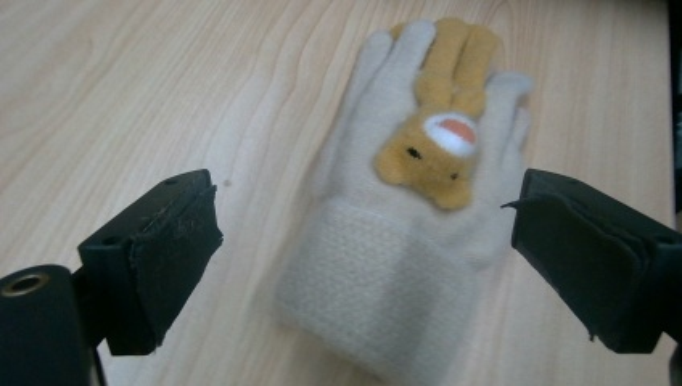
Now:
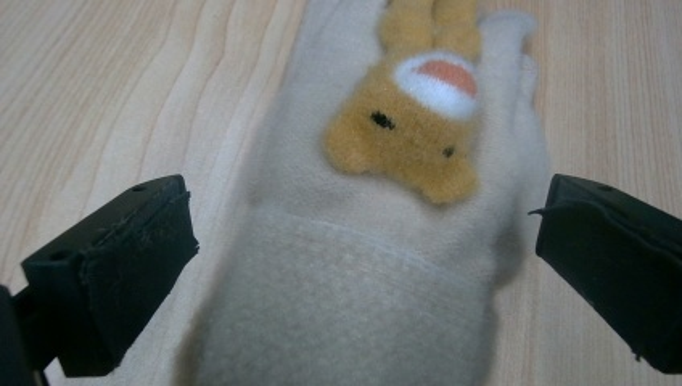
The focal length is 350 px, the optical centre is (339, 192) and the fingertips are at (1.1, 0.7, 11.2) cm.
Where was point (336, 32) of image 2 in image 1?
[385, 85]
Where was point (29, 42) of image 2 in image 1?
[157, 66]
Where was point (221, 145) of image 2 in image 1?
[291, 154]
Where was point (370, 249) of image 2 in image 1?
[400, 231]
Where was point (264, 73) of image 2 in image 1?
[324, 103]
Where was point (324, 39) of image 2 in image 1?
[375, 88]
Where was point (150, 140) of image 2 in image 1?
[239, 147]
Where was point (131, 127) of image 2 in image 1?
[226, 137]
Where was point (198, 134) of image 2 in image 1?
[275, 145]
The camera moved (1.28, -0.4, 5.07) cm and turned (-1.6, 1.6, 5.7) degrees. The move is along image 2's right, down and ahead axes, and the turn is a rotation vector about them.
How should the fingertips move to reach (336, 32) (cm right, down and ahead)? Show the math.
In image 1: (385, 85)
Lens distortion: small
Without the rotation = (385, 85) rotated by (1.6, -1.6, -5.7) degrees = (364, 71)
Shift in y = 71 - 32 = 39 px
Pixels from centre = 71 - 192 = -121 px
Depth = (focal length * move down - pixels from centre * move ahead) / shift = (350 * (-0.4) - (-121) * 5.07) / 39 = (-140 - (-613.47)) / 39 = 473.47 / 39 = 12.1 cm
Right of the camera = (x - centre x) * depth / focal length = (336 - 339) * 12.1 / 350 = -0.1 cm
Down from the camera = (y - centre y) * depth / focal length = (32 - 192) * 12.1 / 350 = -5.5 cm
Offset = (right, down, depth) - fingertips = (-0.1, -5.5, 12.1) - (1.1, 0.7, 11.2) = (-1.2, -6.2, 0.9) cm
Between the fingers? no
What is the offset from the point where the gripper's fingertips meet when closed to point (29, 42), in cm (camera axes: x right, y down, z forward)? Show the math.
In image 1: (157, 66)
Lens distortion: small
Without the rotation = (157, 66) rotated by (1.6, -1.6, -5.7) degrees = (130, 73)
Shift in x = 130 - 29 = 101 px
Pixels from centre = 130 - 339 = -209 px
Depth = (focal length * move right - pixels from centre * move ahead) / shift = (350 * 1.28 - (-209) * 5.07) / 101 = (448 - (-1059.63)) / 101 = 1507.63 / 101 = 14.9 cm
Right of the camera = (x - centre x) * depth / focal length = (29 - 339) * 14.9 / 350 = -13.2 cm
Down from the camera = (y - centre y) * depth / focal length = (42 - 192) * 14.9 / 350 = -6.4 cm
Offset = (right, down, depth) - fingertips = (-13.2, -6.4, 14.9) - (1.1, 0.7, 11.2) = (-14.3, -7.1, 3.7) cm
Between the fingers? no
